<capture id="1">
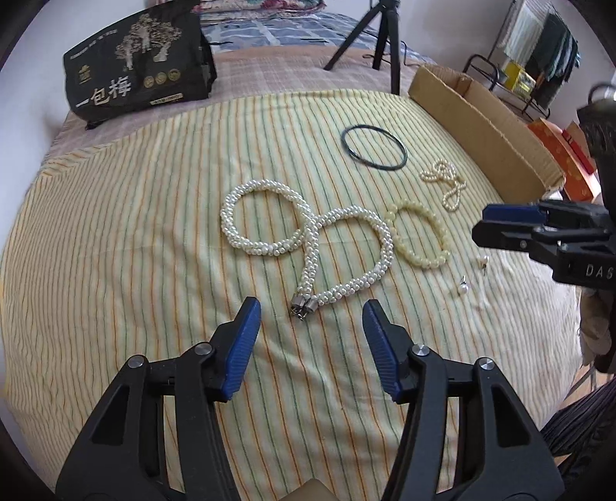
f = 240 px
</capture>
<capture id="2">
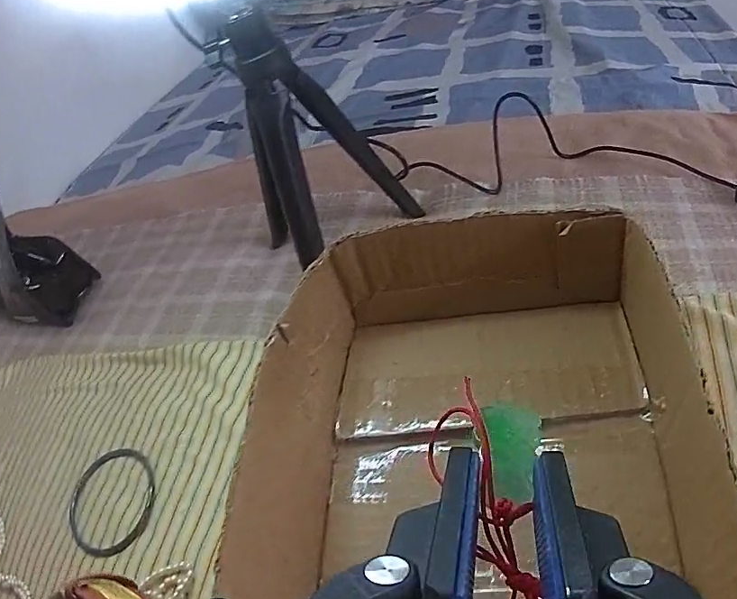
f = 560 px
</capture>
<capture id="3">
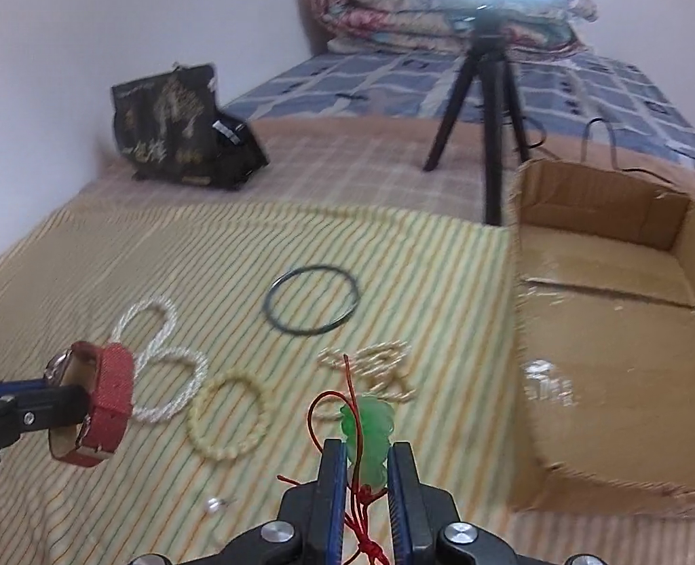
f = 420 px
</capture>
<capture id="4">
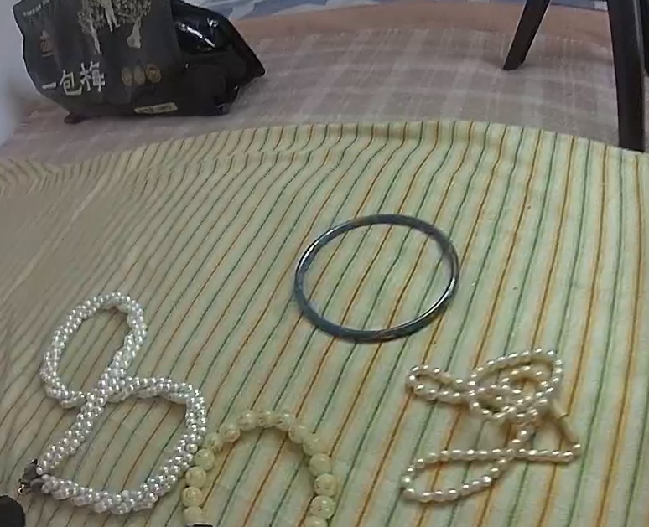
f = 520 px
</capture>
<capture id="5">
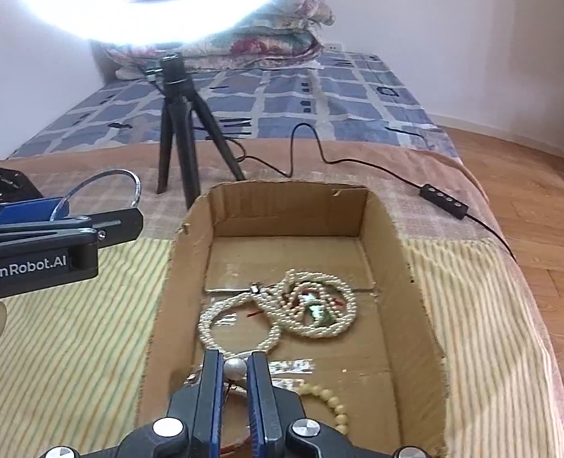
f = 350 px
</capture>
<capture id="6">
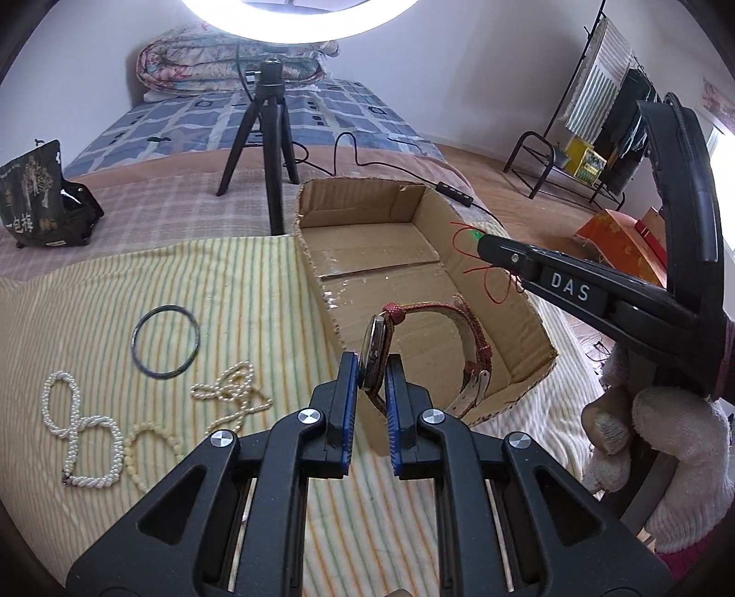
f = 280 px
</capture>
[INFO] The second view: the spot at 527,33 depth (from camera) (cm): 71.1
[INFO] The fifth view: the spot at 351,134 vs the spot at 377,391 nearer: spot at 377,391
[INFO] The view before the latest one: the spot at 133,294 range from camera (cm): 30.0
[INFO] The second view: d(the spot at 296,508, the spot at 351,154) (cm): 22.9
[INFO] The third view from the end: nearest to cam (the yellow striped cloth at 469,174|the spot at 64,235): yellow striped cloth at 469,174
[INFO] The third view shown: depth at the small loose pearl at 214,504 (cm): 19.2
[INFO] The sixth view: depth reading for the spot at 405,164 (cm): 51.0
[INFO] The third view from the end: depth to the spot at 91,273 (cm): 27.4
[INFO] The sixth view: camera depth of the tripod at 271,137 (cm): 25.3
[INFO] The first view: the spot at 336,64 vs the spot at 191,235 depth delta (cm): 18.5
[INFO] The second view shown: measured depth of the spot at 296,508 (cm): 22.8
